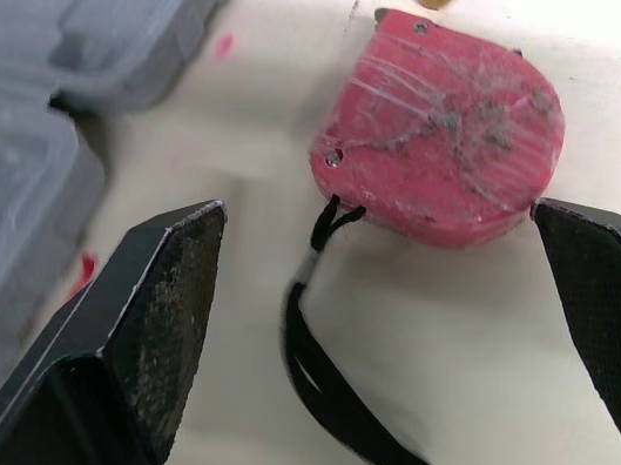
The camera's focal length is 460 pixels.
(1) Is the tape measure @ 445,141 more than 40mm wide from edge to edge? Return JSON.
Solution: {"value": true}
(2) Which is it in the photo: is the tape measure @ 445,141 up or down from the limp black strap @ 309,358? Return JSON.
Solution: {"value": "up"}
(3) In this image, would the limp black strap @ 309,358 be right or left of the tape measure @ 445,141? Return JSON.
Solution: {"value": "left"}
